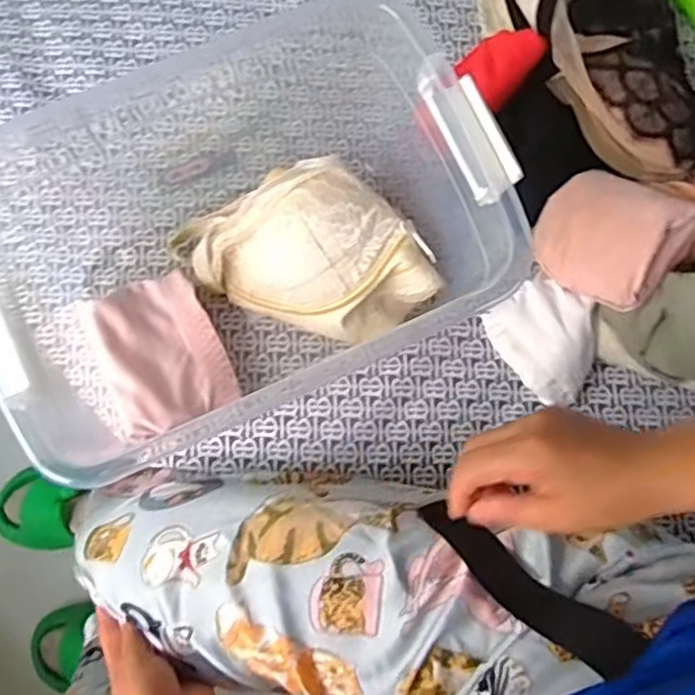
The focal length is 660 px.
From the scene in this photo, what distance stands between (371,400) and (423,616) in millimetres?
194

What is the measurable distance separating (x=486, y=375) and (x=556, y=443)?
21.5 centimetres

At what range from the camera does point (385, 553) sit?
0.437 metres

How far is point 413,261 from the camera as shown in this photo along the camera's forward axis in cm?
51.5

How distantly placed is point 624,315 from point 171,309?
376 mm

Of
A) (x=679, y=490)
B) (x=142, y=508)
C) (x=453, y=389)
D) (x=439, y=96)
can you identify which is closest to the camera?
(x=679, y=490)

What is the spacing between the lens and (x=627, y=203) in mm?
529

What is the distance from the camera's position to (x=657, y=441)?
35.9 cm

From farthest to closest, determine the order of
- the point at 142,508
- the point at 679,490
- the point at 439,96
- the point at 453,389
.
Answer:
the point at 453,389
the point at 142,508
the point at 439,96
the point at 679,490

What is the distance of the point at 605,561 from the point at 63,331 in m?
0.469

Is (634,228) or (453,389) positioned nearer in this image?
(634,228)

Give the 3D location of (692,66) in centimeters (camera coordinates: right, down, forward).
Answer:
(33.9, -27.5, 64.7)

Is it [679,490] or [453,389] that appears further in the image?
[453,389]

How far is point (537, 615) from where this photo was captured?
39.2cm

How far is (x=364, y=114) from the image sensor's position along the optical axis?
24.24 inches

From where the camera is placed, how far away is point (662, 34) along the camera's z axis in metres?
0.597

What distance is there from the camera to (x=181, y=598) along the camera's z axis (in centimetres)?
46.0

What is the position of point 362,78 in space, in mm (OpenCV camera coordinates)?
(14, -253, 620)

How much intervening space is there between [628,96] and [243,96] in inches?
13.32

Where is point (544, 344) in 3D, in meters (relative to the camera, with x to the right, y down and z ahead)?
(0.167, -0.003, 0.560)

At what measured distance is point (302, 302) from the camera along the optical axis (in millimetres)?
526

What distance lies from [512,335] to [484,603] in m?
0.237

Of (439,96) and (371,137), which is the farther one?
(371,137)
